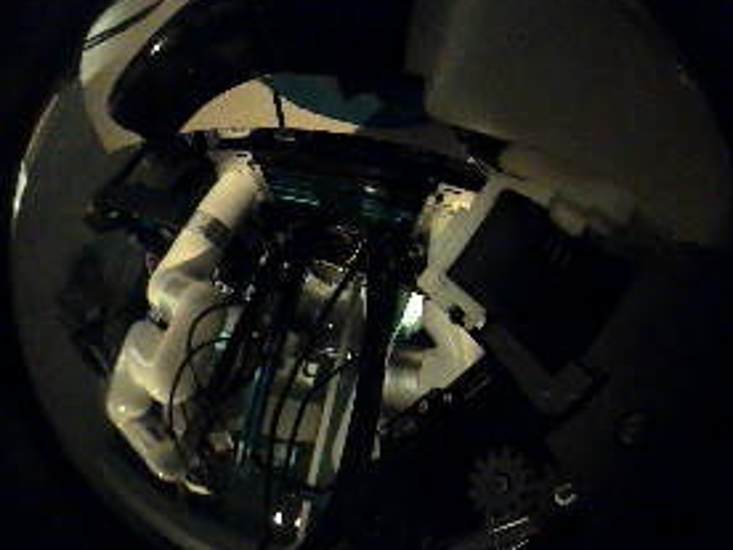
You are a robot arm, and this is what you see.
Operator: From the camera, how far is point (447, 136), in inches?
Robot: about 6.9 in
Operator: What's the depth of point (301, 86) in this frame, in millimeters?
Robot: about 142 mm
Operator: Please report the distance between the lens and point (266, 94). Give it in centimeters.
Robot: about 16.3 cm
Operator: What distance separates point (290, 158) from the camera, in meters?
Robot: about 0.311 m
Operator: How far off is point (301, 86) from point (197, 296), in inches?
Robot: about 11.7 in
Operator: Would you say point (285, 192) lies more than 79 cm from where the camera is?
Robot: no
